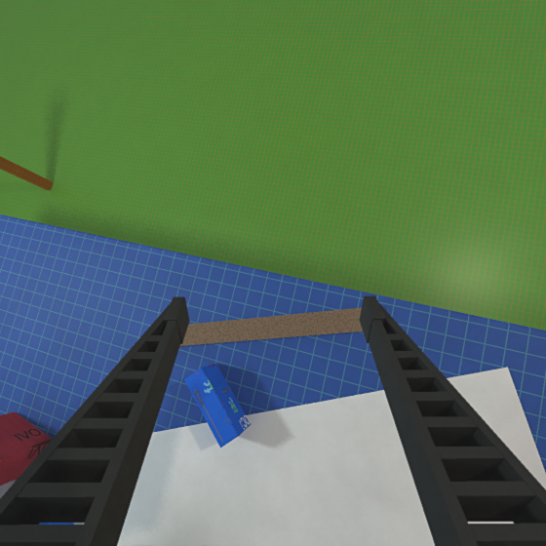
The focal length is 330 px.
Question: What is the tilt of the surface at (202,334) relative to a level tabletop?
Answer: 0°

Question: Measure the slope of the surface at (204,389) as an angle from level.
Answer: 0°

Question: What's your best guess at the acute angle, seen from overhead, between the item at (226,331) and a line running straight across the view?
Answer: 5°

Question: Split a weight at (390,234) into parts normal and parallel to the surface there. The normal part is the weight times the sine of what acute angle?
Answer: 90°

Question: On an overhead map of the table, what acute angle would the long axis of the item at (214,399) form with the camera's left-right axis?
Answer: 56°

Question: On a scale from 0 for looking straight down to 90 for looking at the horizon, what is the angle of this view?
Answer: 16°

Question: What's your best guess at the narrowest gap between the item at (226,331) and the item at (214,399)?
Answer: 2 cm

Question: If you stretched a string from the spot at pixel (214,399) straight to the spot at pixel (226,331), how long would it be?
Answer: 8 cm

